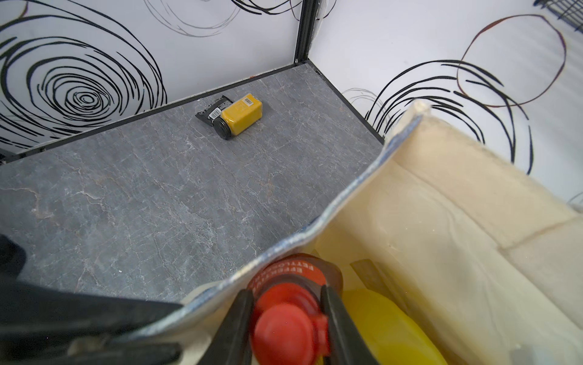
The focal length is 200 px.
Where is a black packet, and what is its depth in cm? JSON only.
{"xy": [207, 116], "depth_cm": 44.0}
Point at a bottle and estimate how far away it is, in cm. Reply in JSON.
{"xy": [288, 327], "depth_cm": 6.8}
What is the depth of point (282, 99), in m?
0.508
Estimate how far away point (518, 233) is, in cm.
10.1
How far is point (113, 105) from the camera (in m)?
0.453
